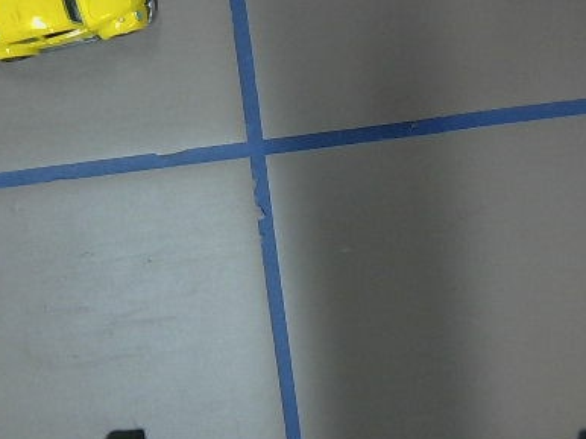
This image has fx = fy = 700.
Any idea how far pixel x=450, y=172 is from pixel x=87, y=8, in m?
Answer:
0.245 m.
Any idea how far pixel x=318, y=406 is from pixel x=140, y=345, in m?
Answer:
0.128 m.
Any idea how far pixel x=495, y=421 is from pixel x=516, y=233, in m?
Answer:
0.135 m.
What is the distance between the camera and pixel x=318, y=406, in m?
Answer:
0.488 m.
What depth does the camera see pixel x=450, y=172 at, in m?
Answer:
0.454 m.
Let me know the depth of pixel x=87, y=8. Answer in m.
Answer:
0.405 m.
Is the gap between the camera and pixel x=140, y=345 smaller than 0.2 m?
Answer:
No.
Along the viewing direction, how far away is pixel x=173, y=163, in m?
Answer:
0.451 m.
